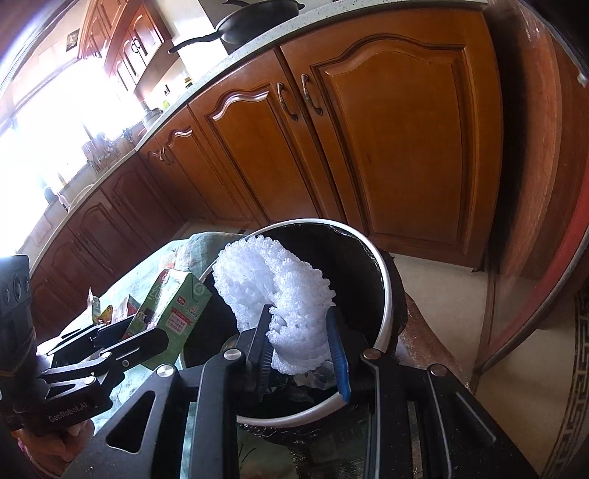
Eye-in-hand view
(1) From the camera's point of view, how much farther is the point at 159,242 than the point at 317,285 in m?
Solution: 1.336 m.
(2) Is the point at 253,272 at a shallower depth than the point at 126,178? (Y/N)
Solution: Y.
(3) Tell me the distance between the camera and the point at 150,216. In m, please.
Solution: 1.352 m.
